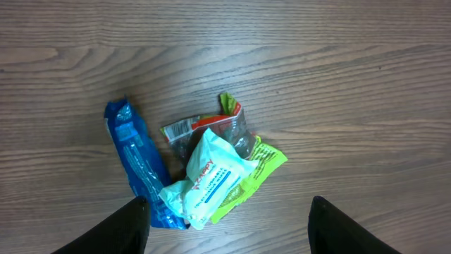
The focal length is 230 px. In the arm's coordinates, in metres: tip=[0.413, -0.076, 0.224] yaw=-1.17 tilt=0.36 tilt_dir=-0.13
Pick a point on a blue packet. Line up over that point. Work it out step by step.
Blue packet: pixel (149, 177)
Going straight down, the gripper lands at: (196, 131)
Offset right in the picture ~ -0.058 m
Offset up in the picture ~ -0.058 m
Picture right, in the arm's axes = (cos(yaw), sin(yaw)) = (cos(-1.17), sin(-1.17)) = (0.390, -0.921)
Picture up, in the arm's axes = (-sin(yaw), cos(yaw)) = (0.921, 0.390)
Move = offset right * picture right + offset up * picture up = -0.058 * (0.390, -0.921) + (-0.058) * (0.921, 0.390) = (-0.076, 0.031) m
Goal = tip + move = (0.413, -0.076) + (-0.076, 0.031) = (0.337, -0.045) m
Distance to move = sqrt((-0.076)**2 + 0.031**2) = 0.082 m
Already lined up (within 0.02 m)? 0.082 >= 0.02, so no
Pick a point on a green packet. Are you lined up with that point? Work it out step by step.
Green packet: pixel (271, 158)
Going straight down, the gripper lands at: (196, 131)
Offset right in the picture ~ 0.109 m
Offset up in the picture ~ -0.044 m
Picture right, in the arm's axes = (cos(yaw), sin(yaw)) = (cos(-1.17), sin(-1.17)) = (0.390, -0.921)
Picture up, in the arm's axes = (-sin(yaw), cos(yaw)) = (0.921, 0.390)
Move = offset right * picture right + offset up * picture up = 0.109 * (0.390, -0.921) + (-0.044) * (0.921, 0.390) = (0.002, -0.118) m
Goal = tip + move = (0.413, -0.076) + (0.002, -0.118) = (0.415, -0.194) m
Distance to move = sqrt(0.002**2 + (-0.118)**2) = 0.118 m
Lined up (within 0.02 m)? 0.118 >= 0.02, so no
